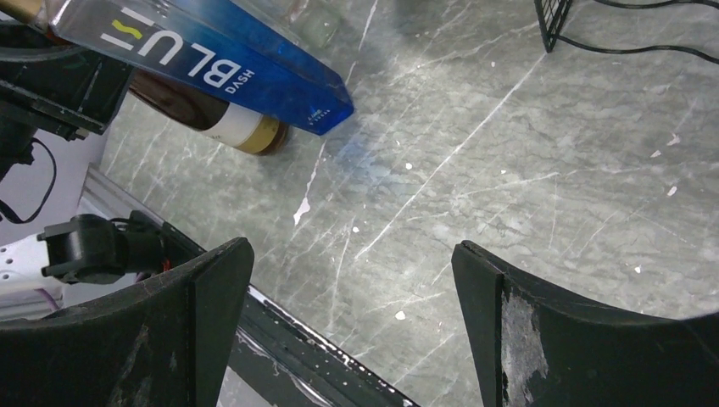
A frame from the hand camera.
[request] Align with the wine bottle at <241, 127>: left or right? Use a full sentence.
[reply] To grasp the wine bottle at <241, 127>, the jaws have to slide left.
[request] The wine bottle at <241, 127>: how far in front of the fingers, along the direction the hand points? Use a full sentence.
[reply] Projected onto the approach axis, the distance from the fingertips to the wine bottle at <241, 127> comes to 24.1 centimeters.
